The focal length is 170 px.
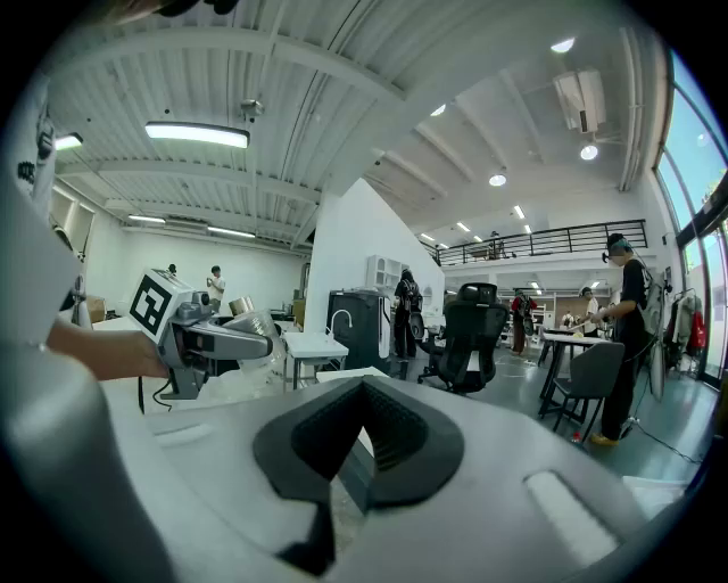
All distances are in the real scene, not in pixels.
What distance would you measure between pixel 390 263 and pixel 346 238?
3.425ft

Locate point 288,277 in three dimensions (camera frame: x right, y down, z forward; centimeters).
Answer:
(-217.6, -44.8, 466.6)

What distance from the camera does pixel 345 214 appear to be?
118.27 inches

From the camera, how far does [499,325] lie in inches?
42.83

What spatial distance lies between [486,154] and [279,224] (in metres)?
6.578

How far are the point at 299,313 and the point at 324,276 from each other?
0.881m

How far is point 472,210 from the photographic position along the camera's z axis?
5.451m

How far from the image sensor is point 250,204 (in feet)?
9.012

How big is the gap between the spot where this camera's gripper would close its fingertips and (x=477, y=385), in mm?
1460

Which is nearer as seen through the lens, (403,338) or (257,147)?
(257,147)

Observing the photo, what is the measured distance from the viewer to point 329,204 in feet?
6.866

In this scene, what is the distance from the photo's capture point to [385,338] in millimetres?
2028

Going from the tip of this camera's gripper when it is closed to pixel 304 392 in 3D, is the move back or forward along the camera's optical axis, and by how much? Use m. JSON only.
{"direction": "back", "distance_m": 0.022}

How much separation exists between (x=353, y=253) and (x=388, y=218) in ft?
4.400

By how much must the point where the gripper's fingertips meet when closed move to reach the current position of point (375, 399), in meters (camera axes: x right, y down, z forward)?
(0.014, 0.009, -0.016)

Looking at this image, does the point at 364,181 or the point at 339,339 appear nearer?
the point at 339,339

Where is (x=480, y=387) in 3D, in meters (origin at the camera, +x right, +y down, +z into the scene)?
(0.889, 0.725, 1.067)

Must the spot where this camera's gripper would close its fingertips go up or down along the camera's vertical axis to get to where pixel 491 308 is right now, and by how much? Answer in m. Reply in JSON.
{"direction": "down", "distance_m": 0.056}

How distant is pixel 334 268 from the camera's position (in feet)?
7.245

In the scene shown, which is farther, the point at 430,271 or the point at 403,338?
the point at 430,271

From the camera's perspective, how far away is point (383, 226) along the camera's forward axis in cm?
355.3

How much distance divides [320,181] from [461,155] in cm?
536.7

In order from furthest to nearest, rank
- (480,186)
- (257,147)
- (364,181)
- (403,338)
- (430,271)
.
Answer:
(480,186) → (430,271) → (364,181) → (403,338) → (257,147)

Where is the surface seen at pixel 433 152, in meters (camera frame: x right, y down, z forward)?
(2.328, -4.715, 4.558)

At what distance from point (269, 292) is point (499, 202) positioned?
789.4 cm

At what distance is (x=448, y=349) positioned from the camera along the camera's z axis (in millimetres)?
1236

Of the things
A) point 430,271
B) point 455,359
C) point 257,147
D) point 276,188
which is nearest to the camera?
point 455,359
